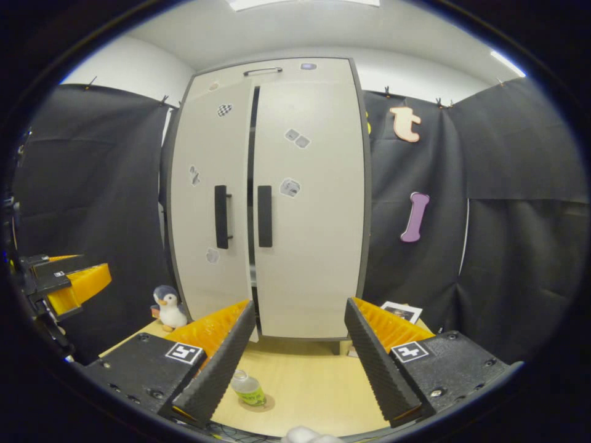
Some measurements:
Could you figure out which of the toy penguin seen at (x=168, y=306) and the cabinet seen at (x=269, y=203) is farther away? The toy penguin
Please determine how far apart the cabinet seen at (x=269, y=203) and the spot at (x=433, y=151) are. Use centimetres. 102.4cm
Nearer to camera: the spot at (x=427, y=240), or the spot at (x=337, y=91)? The spot at (x=337, y=91)
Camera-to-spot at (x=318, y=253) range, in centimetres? 40.6cm
